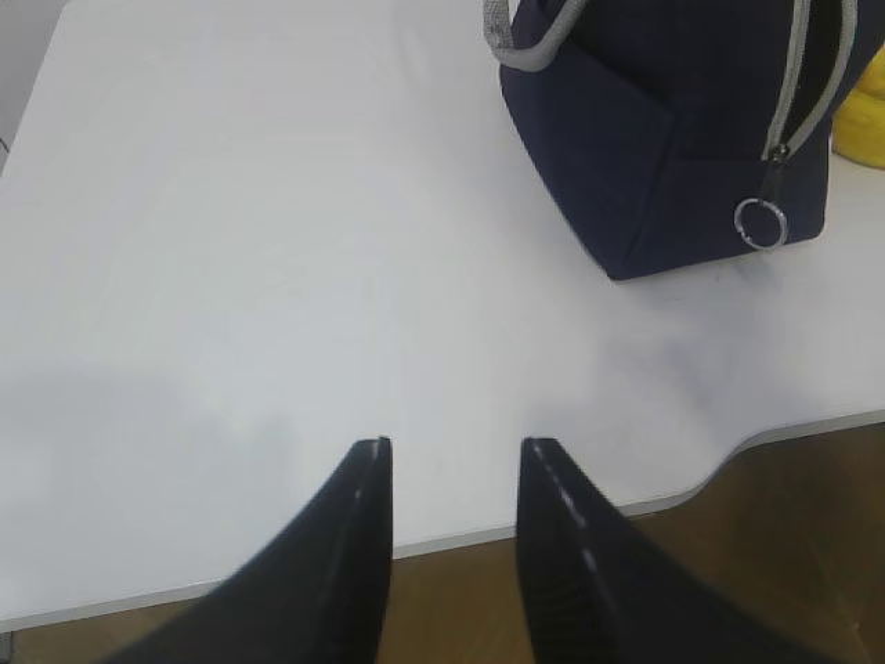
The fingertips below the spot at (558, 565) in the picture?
No
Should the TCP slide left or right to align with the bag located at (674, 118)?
Right
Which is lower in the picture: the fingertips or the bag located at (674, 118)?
The fingertips
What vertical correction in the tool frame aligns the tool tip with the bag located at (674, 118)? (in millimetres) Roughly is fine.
40 mm up
